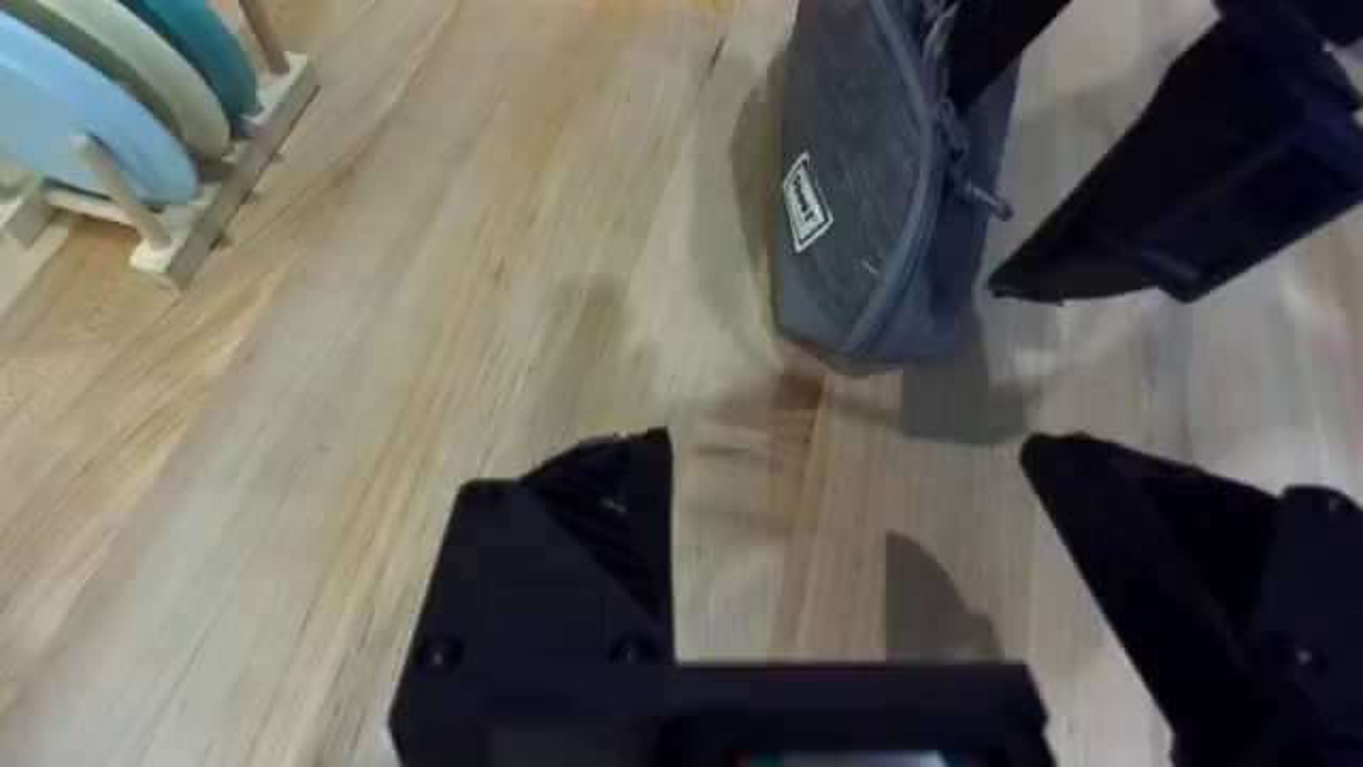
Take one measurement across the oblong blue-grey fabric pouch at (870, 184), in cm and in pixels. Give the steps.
Real span ≈ 8.3 cm
Edge pixels: (782, 177), (992, 194)
Apparent span = sqrt((992 - 782)^2 + (194 - 177)^2) = 211 px
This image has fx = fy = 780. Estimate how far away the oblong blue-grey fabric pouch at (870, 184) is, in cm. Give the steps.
Depth = focal length * real span / apparent span = 780 * 8.3 / 211 = 30.7 cm
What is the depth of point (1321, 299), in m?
0.371
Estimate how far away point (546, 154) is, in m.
0.365
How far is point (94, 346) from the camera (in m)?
0.301
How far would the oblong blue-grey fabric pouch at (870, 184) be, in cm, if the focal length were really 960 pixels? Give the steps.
Depth = focal length * real span / apparent span = 960 * 8.3 / 211 = 37.8 cm
